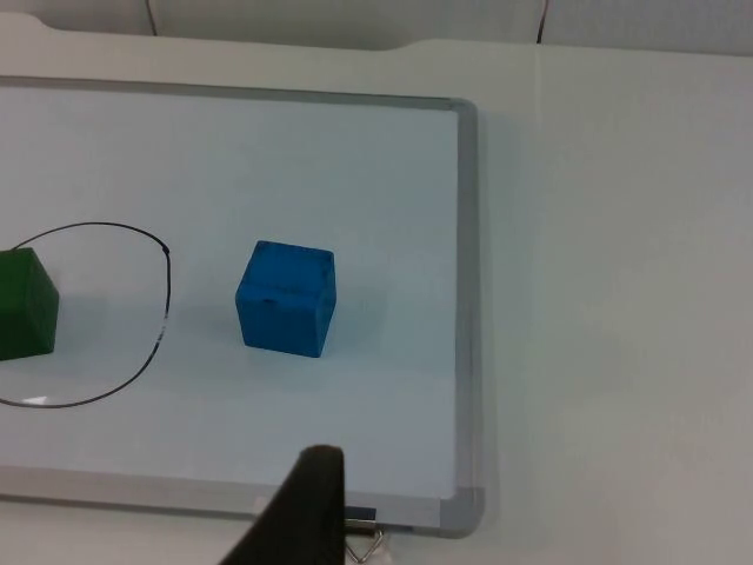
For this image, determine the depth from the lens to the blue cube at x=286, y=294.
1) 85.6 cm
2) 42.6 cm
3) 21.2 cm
2

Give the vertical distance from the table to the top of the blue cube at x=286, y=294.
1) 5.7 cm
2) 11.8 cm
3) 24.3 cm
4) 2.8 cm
1

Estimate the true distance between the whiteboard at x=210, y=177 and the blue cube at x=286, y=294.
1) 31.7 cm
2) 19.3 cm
2

